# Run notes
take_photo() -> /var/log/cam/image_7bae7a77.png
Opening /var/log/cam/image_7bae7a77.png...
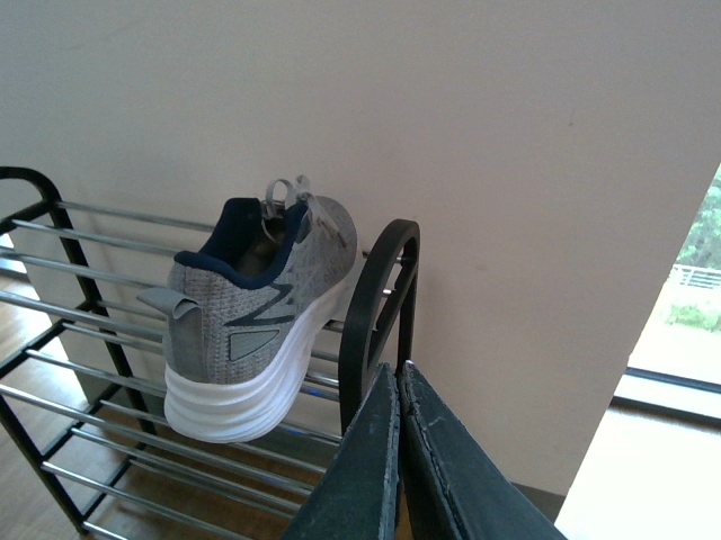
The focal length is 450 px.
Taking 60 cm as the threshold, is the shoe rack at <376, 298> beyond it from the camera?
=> Nope
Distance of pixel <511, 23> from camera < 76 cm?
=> Yep
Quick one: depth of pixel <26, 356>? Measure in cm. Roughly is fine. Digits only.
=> 59
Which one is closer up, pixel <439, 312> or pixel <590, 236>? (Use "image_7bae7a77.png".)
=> pixel <590, 236>
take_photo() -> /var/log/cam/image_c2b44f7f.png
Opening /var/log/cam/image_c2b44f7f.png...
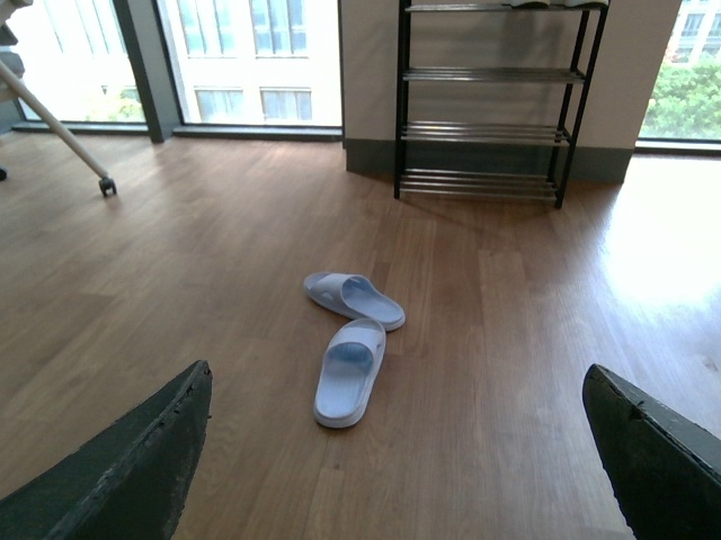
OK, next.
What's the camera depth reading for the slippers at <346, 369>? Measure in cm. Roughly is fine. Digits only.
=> 75
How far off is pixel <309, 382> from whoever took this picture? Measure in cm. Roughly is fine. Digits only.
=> 77
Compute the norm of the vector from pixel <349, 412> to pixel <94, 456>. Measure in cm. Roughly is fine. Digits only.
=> 64
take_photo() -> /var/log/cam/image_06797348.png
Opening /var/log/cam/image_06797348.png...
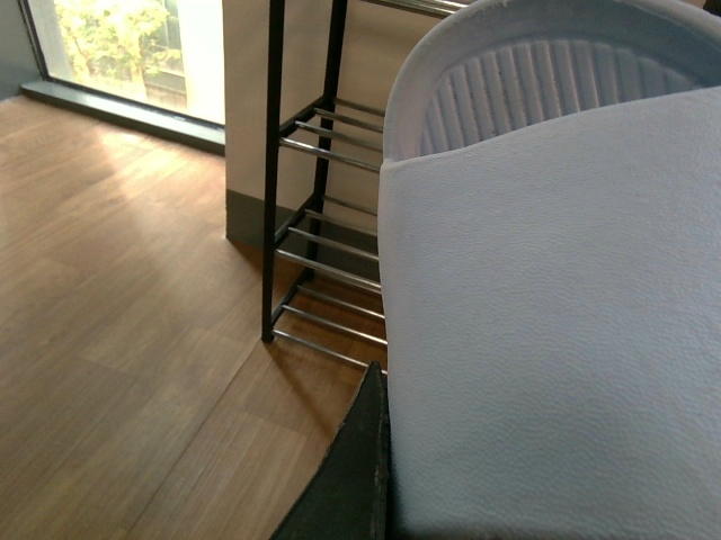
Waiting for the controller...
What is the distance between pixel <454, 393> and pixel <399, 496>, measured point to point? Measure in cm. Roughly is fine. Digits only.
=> 2
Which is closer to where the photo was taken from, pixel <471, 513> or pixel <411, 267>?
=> pixel <471, 513>
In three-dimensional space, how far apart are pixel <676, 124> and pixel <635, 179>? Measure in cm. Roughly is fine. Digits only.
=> 1
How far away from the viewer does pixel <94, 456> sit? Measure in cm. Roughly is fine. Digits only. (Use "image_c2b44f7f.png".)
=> 7
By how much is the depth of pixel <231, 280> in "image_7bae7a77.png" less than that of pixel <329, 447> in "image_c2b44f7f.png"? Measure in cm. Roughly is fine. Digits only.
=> 43
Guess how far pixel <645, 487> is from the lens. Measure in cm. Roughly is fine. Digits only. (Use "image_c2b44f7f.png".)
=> 8
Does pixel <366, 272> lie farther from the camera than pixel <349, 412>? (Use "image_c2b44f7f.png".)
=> Yep
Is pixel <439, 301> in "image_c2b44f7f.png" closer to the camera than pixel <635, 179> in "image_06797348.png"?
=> Nope
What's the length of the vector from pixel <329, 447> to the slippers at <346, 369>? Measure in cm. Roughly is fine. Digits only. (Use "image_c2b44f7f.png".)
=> 13
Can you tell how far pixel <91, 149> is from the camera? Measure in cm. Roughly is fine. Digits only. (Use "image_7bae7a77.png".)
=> 57
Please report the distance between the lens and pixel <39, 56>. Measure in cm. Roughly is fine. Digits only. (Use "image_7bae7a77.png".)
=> 52
